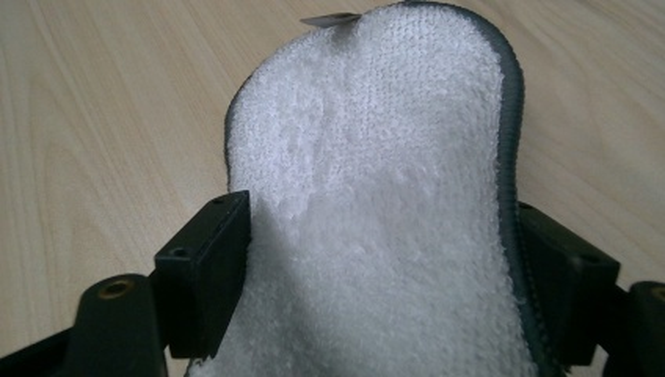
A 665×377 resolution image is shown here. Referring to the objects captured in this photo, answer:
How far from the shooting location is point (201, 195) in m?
0.13

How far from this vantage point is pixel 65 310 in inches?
4.55

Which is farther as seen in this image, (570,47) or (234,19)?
(234,19)

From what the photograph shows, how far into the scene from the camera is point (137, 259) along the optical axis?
0.12m

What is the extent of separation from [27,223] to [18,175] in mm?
25

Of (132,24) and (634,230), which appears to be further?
(132,24)

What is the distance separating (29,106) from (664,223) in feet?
0.82

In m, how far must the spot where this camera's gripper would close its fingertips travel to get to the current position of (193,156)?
0.07

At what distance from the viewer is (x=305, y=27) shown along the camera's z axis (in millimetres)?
151

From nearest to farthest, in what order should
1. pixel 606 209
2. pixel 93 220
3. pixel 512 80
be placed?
pixel 512 80, pixel 606 209, pixel 93 220

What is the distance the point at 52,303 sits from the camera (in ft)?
0.38

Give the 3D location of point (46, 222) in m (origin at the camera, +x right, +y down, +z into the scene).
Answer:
(-0.110, 0.013, 0.130)

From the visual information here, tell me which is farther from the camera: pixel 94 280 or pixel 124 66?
pixel 124 66

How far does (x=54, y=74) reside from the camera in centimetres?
16.0

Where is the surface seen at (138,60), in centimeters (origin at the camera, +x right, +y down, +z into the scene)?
(-8.9, -5.9, 15.7)

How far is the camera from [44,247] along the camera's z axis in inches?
4.95

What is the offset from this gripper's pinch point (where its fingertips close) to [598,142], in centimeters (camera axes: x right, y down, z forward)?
(8.1, -2.2, 0.2)

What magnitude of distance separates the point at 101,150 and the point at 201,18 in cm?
7.7

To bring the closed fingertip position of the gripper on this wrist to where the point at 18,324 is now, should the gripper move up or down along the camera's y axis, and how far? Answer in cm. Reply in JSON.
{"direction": "down", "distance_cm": 4.0}

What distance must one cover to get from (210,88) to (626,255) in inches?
6.24

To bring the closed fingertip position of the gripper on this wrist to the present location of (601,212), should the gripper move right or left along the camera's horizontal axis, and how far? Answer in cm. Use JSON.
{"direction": "right", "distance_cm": 7.6}

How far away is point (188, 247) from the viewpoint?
6.7cm

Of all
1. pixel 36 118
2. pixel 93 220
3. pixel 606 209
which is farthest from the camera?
pixel 36 118

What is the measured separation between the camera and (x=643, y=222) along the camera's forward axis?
103mm

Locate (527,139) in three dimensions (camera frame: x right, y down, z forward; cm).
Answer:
(6.8, -1.7, 11.8)

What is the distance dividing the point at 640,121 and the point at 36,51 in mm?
261

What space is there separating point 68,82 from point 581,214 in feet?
0.70
